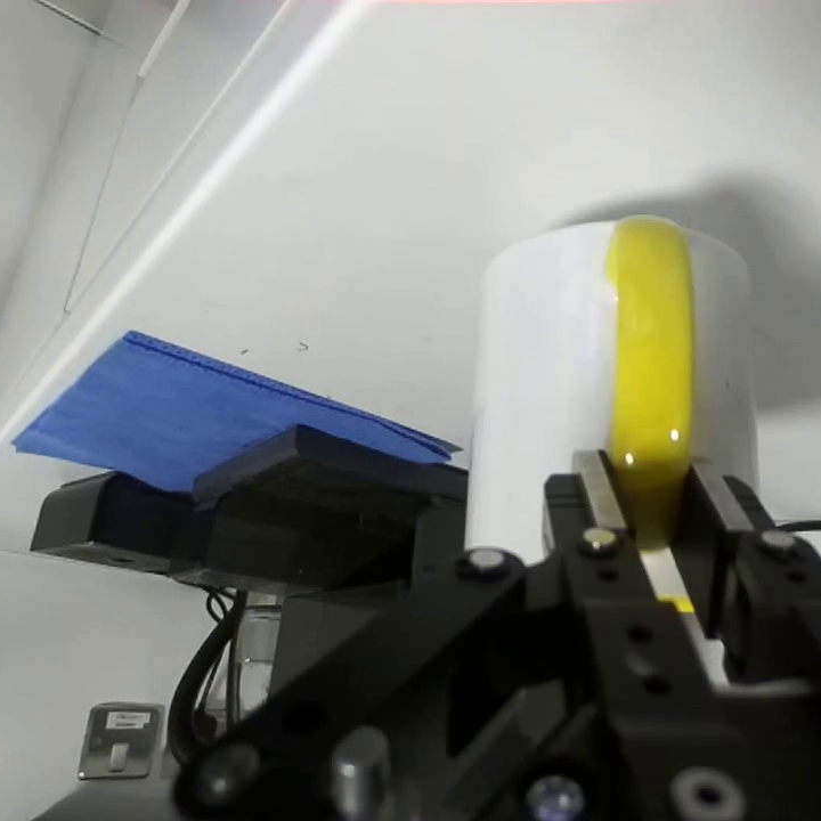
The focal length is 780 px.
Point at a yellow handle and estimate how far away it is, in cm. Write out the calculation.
Location: (650, 266)
Opposite edges: (649, 218), (652, 546)
Span in pixels = √((652 - 649)² + (546 - 218)²) = 328 px
True span ≈ 7.3 cm
Depth = focal length · true span / span in pixels = 780 · 7.3 / 328 = 17.4 cm
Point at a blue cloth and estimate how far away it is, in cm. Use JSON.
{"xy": [163, 412], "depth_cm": 45.3}
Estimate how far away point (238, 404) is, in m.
0.43
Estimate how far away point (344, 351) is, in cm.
36.5
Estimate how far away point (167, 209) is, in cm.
28.5
